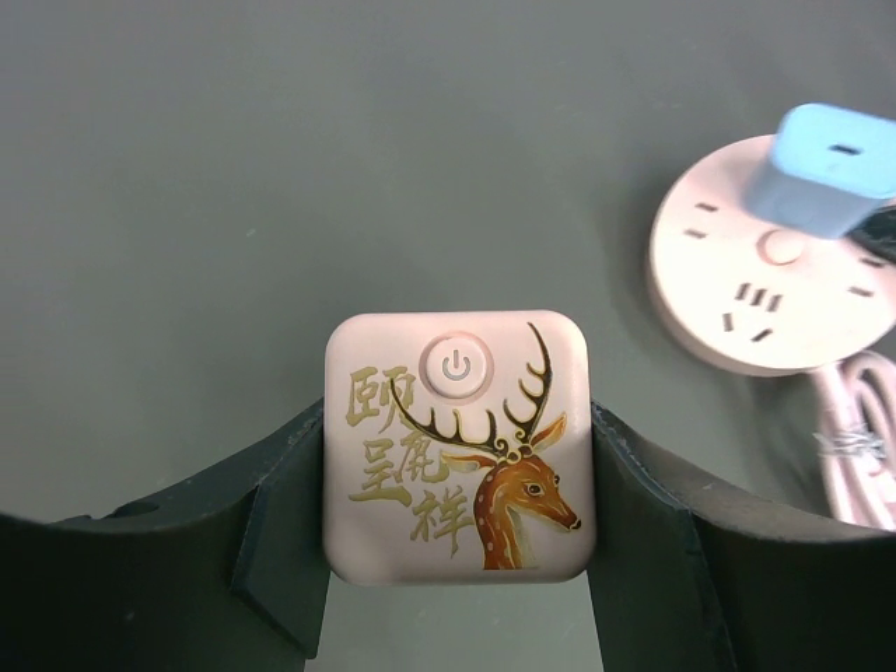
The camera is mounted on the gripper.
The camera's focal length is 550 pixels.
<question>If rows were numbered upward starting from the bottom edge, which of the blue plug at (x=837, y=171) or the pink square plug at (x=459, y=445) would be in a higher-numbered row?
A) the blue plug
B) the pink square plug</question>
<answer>A</answer>
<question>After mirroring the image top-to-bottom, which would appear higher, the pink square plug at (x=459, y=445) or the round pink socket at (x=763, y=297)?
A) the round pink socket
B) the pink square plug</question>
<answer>B</answer>
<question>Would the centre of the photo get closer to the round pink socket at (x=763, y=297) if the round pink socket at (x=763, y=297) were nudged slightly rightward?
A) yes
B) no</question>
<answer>B</answer>
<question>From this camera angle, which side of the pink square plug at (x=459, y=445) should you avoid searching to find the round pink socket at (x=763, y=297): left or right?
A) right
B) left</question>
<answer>B</answer>
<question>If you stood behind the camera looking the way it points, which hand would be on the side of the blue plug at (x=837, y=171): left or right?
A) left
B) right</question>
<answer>B</answer>
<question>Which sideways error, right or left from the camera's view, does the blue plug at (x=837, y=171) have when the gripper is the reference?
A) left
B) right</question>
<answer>B</answer>
